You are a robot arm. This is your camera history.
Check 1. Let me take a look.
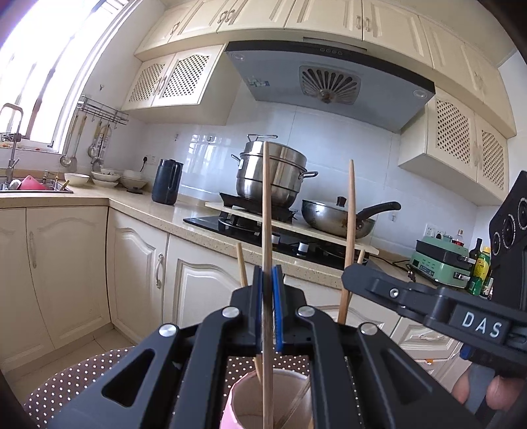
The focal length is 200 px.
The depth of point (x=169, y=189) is 94.5 centimeters.
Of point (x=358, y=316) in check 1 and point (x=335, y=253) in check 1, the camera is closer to point (x=358, y=316) in check 1.
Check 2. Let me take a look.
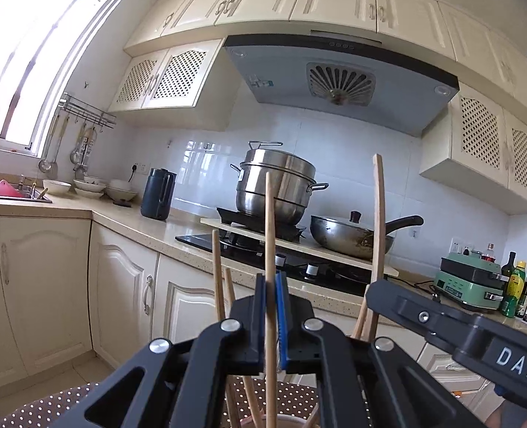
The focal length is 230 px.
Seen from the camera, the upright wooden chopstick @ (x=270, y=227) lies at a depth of 15.4 centimeters.
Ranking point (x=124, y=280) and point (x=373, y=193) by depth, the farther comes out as point (x=373, y=193).
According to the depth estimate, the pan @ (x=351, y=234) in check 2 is 64.9 centimeters from the camera.
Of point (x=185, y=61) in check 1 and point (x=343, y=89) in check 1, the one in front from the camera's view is point (x=343, y=89) in check 1.
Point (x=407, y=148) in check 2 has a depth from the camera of 98.2 centimeters.
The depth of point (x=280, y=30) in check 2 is 79.9 centimeters.
